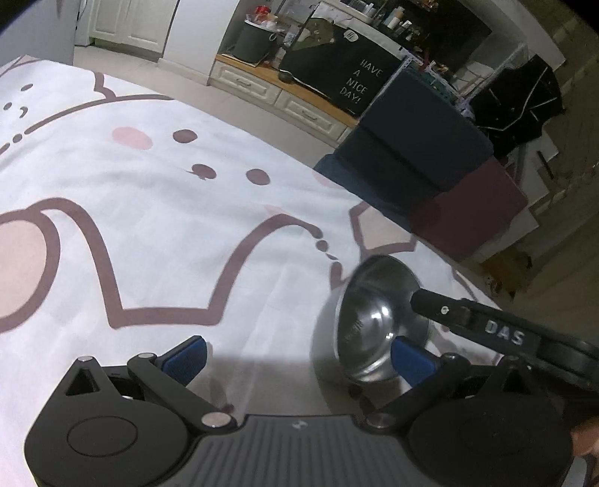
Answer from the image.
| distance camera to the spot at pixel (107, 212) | 17.7 cm |
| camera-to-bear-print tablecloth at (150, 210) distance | 19.5 cm |
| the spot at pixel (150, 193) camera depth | 20.1 cm |
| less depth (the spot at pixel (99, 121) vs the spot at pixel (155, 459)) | The spot at pixel (155, 459) |
